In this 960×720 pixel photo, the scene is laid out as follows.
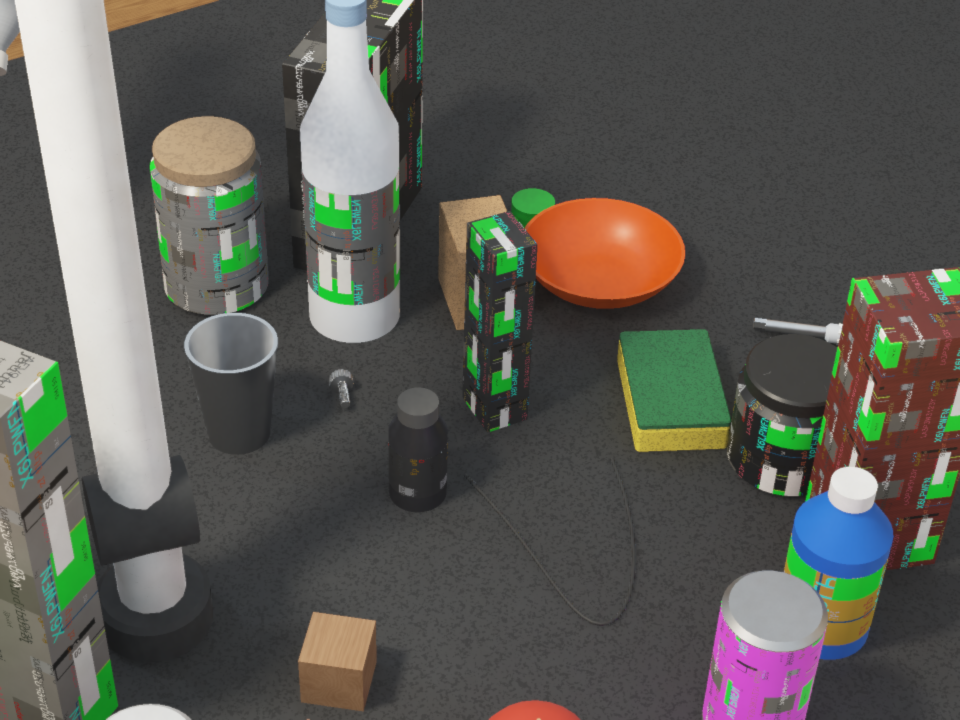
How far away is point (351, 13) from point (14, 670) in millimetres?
520

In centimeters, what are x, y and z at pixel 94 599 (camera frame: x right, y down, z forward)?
(-24.0, 14.9, 110.2)

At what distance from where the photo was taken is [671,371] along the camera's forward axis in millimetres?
1401

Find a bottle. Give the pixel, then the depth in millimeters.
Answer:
[417,452], 1279 millimeters

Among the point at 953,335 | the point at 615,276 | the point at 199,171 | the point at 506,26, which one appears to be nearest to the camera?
the point at 953,335

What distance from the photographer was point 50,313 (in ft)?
4.863

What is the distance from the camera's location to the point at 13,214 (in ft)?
5.197

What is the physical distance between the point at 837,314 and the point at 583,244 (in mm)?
228

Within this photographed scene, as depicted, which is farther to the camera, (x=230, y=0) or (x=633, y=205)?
(x=230, y=0)

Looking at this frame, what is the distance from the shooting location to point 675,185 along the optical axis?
1643 millimetres

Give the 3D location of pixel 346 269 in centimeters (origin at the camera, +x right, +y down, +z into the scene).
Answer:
(-10.6, -7.2, 141.3)

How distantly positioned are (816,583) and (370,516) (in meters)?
0.336

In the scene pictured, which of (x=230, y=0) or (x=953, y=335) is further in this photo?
(x=230, y=0)

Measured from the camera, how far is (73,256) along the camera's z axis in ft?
3.358

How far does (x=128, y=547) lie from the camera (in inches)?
44.75

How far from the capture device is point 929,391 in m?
1.171

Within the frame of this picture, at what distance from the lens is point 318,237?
1.404m

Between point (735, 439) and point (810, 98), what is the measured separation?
54.6 cm
